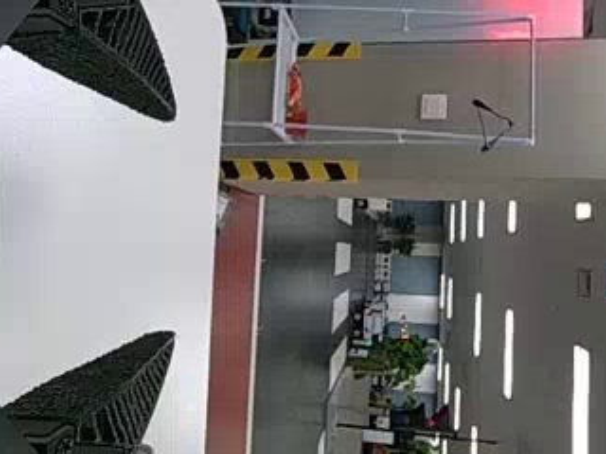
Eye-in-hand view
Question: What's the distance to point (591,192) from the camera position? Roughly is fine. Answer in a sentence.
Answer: Point (591,192) appears at a camera distance of 2.0 metres.

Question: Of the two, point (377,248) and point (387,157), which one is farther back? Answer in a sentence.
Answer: Comparing point (387,157) and point (377,248), the more distant object is point (377,248).

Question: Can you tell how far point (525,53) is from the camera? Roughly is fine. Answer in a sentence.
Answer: The z-distance from the camera to point (525,53) is 1.9 metres.

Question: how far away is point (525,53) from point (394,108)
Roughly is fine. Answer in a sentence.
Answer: From point (394,108) to point (525,53) it is 0.7 metres.

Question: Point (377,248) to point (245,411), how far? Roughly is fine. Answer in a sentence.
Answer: distance from point (377,248) to point (245,411) is roughly 9.7 metres

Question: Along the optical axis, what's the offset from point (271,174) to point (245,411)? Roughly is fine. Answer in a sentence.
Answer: The extra depth of point (245,411) over point (271,174) is 0.8 metres.

